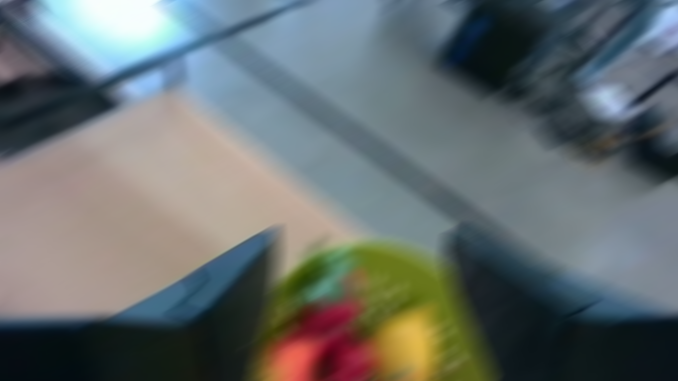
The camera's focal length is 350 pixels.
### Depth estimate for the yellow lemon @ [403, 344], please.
Approx. 201 mm

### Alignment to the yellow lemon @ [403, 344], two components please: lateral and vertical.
28 mm right and 101 mm down

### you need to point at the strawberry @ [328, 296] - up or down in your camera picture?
Down

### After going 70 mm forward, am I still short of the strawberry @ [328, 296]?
No

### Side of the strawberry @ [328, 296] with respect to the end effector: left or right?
Left

